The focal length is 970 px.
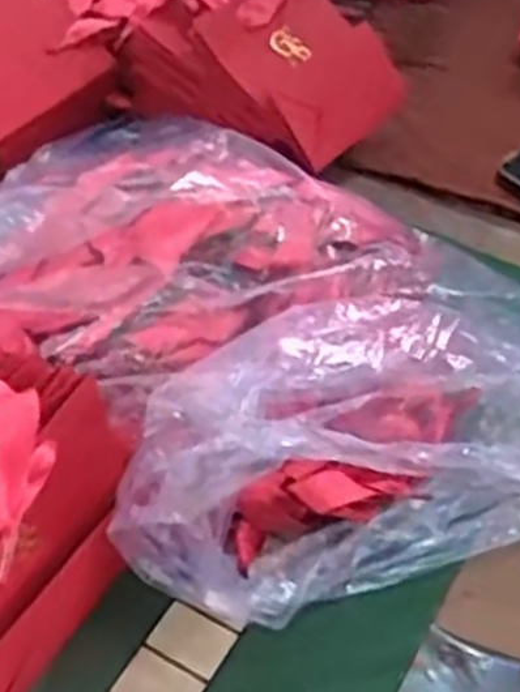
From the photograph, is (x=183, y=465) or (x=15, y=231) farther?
(x=15, y=231)

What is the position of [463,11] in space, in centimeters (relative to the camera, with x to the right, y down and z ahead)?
(20.1, -33.1, 96.0)

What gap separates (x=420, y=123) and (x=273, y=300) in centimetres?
31.6

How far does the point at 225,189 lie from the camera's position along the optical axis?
0.580 meters

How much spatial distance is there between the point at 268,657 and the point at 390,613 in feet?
0.246

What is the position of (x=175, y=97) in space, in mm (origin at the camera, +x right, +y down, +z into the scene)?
(-64, -189, 737)

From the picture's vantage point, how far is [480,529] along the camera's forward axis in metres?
0.546

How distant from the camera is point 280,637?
49.4 centimetres

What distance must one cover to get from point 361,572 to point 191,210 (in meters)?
0.226

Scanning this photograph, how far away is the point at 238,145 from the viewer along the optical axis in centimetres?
64.8

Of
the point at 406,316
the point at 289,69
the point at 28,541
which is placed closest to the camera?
the point at 28,541

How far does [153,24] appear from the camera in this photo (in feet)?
2.345

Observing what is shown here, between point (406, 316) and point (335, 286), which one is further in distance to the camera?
point (335, 286)

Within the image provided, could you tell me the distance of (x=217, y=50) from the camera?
0.693 metres

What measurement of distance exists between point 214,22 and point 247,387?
1.156 ft

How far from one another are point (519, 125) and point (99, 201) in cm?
41.6

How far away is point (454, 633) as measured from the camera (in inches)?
20.36

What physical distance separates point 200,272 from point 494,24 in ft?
1.835

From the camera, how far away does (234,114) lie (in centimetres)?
71.6

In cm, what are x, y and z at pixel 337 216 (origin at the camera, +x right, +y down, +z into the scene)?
(4.9, -8.1, 60.7)

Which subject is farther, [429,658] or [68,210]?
[68,210]

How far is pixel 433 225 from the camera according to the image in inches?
29.19

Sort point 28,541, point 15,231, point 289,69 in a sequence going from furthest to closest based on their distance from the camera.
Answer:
point 289,69 → point 15,231 → point 28,541
